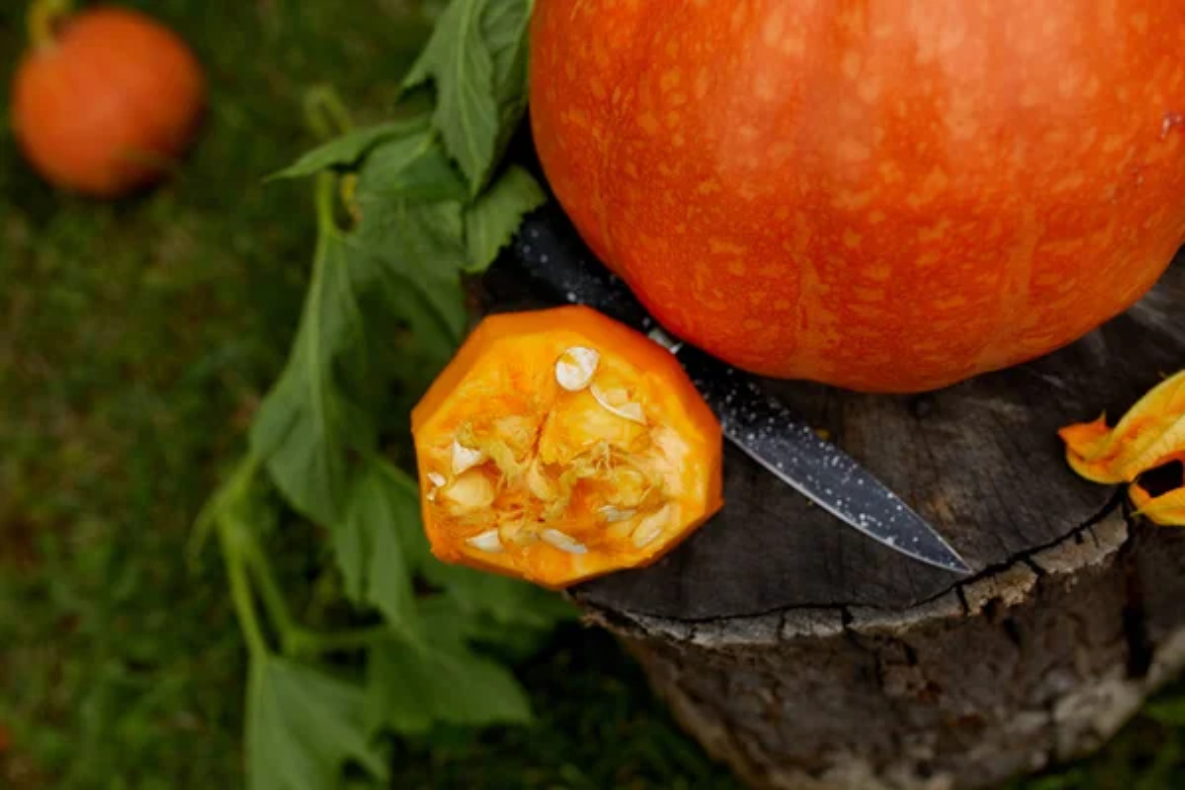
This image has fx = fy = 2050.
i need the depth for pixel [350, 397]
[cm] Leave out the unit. 72.5
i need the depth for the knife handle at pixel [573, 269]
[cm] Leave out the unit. 64.8
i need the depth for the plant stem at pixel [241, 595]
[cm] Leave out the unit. 83.1
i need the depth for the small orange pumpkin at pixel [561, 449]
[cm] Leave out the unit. 56.5
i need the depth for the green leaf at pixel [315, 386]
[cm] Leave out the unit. 71.2
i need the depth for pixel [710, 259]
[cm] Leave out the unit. 57.7
